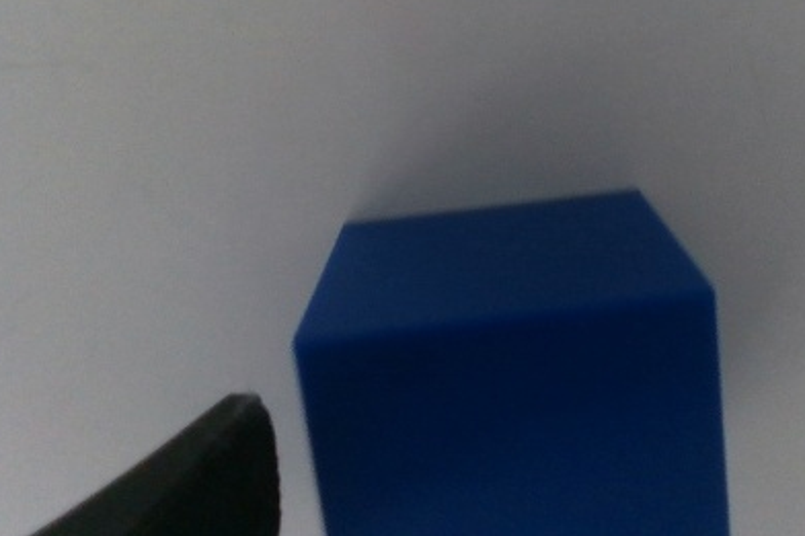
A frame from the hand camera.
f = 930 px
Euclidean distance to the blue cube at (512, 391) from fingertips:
11 mm
